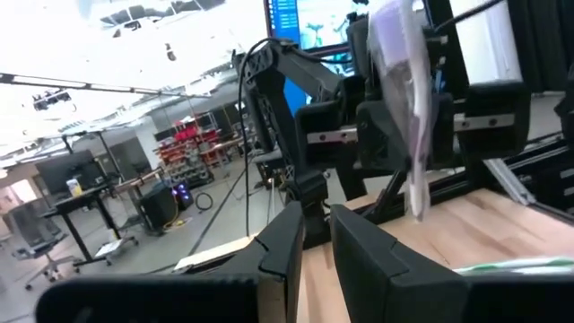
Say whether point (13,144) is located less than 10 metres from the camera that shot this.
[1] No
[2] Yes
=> 2
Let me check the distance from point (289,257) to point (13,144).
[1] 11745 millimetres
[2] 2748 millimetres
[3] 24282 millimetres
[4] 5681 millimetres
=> 4
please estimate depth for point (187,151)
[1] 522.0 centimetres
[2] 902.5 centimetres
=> 1
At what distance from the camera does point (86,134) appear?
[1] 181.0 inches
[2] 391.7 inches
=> 1
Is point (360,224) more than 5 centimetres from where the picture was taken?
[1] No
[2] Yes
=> 2
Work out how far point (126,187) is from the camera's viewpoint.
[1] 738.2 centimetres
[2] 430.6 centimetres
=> 2
